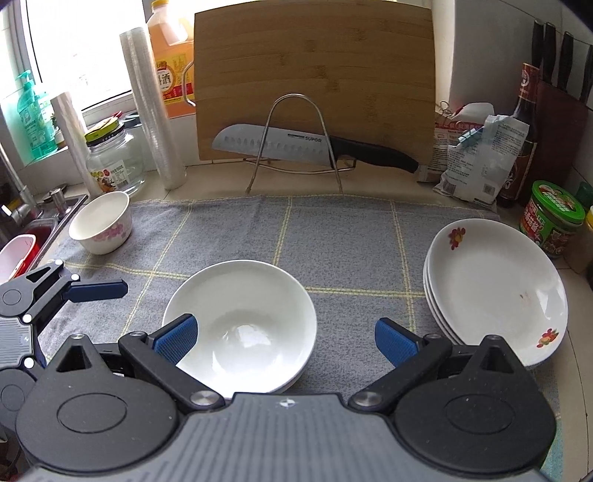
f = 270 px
Q: Find the distance between the spot at column 152, row 223 and the spot at column 427, row 161. Measure in m.
A: 0.418 meters.
Q: between the spot at column 491, row 399 and the spot at column 277, row 111 which is further from camera
A: The spot at column 277, row 111.
Q: Which one is farther, camera-wise: the spot at column 144, row 146 or the spot at column 152, row 223?
A: The spot at column 144, row 146.
Q: Is the separation between the spot at column 336, row 205 and the camera under 0.8 meters? True or false?
A: True.
